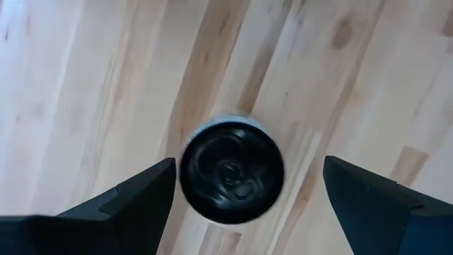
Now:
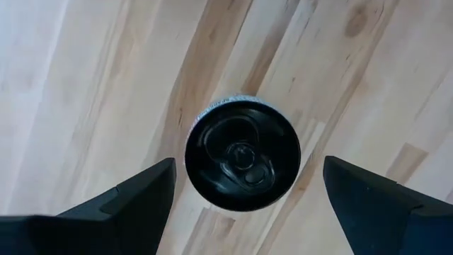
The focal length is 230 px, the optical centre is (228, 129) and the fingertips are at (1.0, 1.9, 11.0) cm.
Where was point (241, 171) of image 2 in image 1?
[231, 185]
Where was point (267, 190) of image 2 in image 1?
[256, 201]
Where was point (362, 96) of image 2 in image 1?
[355, 104]
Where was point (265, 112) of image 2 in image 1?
[250, 131]
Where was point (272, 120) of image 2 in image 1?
[256, 139]
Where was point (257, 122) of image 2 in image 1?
[243, 141]
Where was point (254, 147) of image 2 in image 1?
[241, 164]
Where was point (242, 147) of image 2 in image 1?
[230, 164]
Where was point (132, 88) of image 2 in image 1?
[135, 112]
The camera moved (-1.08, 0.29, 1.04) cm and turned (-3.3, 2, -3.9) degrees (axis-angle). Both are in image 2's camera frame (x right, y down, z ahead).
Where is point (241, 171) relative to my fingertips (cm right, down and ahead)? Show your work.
Match in image 1: (231, 185)
Lens distortion: small
Corrected for the turn = (231, 185) rotated by (3.3, -2, 3.9) degrees = (220, 171)
Shift in x = 220 − 241 = -21 px
Pixels from centre = 220 − 228 = -8 px
Depth = (focal length × move right − pixels from centre × move ahead) ÷ shift = (230 × (-1.08) − (-8) × 1.04) ÷ (-21) = (-248.4 − (-8.32)) ÷ (-21) = -240.08 ÷ (-21) = 11.4 cm
Right of the camera = (x − centre x) × depth ÷ focal length = (241 − 228) × 11.4 ÷ 230 = 0.6 cm
Down from the camera = (y − centre y) × depth ÷ focal length = (171 − 129) × 11.4 ÷ 230 = 2.1 cm
From the fingertips = (right, down, depth) − fingertips = (0.6, 2.1, 11.4) − (1.0, 1.9, 11.0) = (-0.4, 0.2, 0.4) cm
Is that point where the fingertips would close? yes
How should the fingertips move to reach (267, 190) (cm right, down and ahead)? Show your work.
Match in image 1: (256, 201)
Lens distortion: small
Corrected for the turn = (256, 201) rotated by (3.3, -2, 3.9) degrees = (243, 188)
Shift in x = 243 − 267 = -24 px
Pixels from centre = 243 − 228 = 15 px
Depth = (focal length × move right − pixels from centre × move ahead) ÷ shift = (230 × (-1.08) − 15 × 1.04) ÷ (-24) = (-248.4 − 15.6) ÷ (-24) = -264 ÷ (-24) = 11.0 cm
Right of the camera = (x − centre x) × depth ÷ focal length = (267 − 228) × 11.0 ÷ 230 = 1.9 cm
Down from the camera = (y − centre y) × depth ÷ focal length = (190 − 129) × 11.0 ÷ 230 = 2.9 cm
From the fingertips = (right, down, depth) − fingertips = (1.9, 2.9, 11.0) − (1.0, 1.9, 11.0) = (0.9, 1.0, 0.0) cm
Is that point where the fingertips would close? yes
